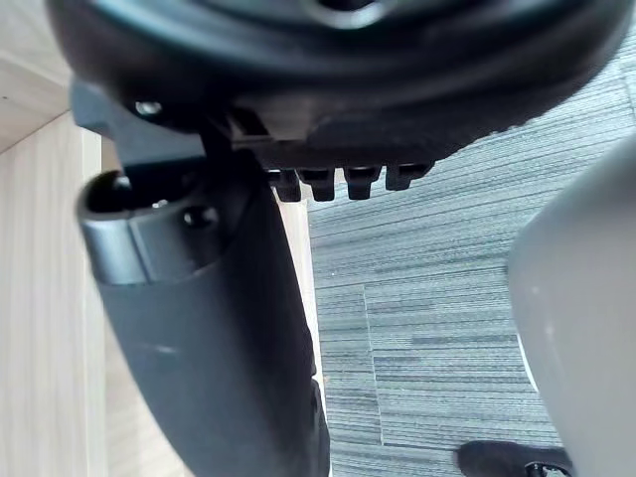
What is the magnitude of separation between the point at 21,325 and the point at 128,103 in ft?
1.271

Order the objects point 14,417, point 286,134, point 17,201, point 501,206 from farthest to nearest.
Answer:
1. point 501,206
2. point 17,201
3. point 14,417
4. point 286,134

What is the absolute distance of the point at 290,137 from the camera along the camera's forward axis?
0.062 meters

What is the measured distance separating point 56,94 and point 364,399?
0.650m

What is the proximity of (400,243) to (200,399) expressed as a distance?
1.871ft

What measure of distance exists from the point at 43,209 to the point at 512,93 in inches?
15.76

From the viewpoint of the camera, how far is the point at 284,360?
0.072 metres

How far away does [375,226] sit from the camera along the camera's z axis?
630 mm

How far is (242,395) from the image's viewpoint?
0.213 ft

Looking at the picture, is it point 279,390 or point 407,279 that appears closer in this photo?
point 279,390

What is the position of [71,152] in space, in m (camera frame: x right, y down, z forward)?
(-0.244, -0.086, 0.285)

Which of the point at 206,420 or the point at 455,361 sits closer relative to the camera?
the point at 206,420

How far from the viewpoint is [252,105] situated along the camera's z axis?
0.050 m

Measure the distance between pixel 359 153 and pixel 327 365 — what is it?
64.2 cm

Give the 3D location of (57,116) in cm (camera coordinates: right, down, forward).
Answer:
(-26.6, -12.5, 29.2)

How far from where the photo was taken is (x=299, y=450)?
0.084 metres

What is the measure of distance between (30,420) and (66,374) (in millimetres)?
79

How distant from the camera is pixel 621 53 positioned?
0.484 m

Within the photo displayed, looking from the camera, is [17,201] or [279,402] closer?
[279,402]

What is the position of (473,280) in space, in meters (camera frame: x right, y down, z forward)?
(0.269, 0.070, 0.544)

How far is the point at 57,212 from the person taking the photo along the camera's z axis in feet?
0.944

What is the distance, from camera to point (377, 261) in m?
0.621

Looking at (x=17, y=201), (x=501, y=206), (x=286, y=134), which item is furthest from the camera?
(x=501, y=206)
